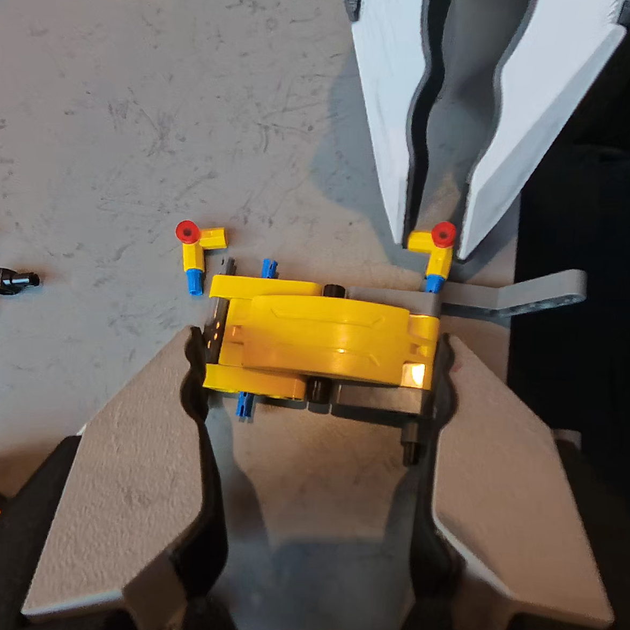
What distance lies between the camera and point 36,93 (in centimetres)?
19.3

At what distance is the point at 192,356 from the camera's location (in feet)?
0.39

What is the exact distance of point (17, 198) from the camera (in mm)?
178

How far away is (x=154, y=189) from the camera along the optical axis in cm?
17.7

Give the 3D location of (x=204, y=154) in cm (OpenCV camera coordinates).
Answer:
(-4.3, -6.0, 18.1)

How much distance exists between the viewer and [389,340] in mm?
132

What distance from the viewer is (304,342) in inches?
5.25

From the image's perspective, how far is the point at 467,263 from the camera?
0.527 feet

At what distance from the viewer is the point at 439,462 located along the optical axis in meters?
0.08

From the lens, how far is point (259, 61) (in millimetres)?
194

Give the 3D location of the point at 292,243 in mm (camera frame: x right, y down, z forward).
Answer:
(-8, -25, 167)

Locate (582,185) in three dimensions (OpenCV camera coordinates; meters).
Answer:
(0.168, -0.078, 0.280)

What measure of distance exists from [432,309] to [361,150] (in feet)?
0.24

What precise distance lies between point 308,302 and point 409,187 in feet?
0.16
